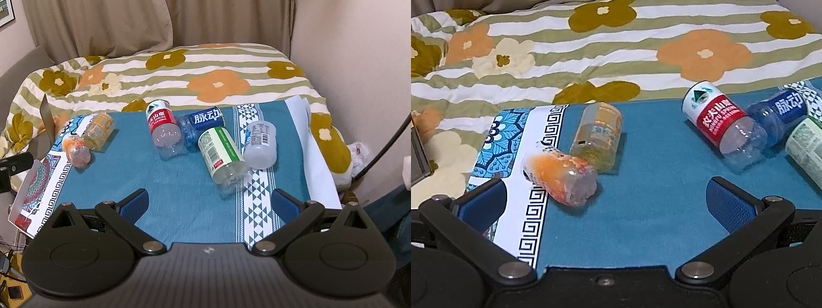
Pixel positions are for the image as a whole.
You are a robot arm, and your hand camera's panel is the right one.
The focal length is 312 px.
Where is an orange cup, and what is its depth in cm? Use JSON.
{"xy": [562, 179], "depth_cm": 34.7}
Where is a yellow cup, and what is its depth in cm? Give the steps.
Location: (598, 134)
Edges: (577, 129), (618, 143)
Size in the image = √((618 - 577)² + (143 - 129)²) = 43 px
True size ≈ 5.5 cm
Distance from the camera = focal length · true size / size in the image = 312 · 5.5 / 43 = 39.9 cm
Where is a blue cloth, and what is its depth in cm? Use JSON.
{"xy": [654, 221], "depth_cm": 34.8}
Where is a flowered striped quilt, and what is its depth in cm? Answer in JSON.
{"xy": [613, 47], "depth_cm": 100.3}
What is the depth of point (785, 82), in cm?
73.5
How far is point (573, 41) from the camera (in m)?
1.079
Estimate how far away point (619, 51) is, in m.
0.974
